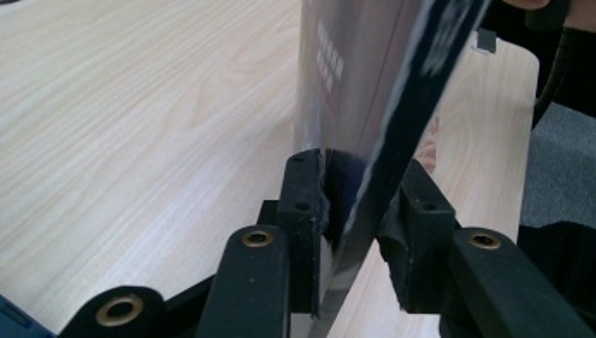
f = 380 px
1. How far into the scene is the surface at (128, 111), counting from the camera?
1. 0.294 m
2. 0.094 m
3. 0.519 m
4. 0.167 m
1
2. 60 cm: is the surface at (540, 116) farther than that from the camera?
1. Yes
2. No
2
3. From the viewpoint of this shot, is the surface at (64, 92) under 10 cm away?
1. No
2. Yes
1
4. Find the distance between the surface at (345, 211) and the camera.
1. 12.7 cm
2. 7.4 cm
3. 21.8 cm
2
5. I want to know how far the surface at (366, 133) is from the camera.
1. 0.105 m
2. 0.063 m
2
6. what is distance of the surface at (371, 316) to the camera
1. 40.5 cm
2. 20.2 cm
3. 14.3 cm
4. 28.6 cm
2
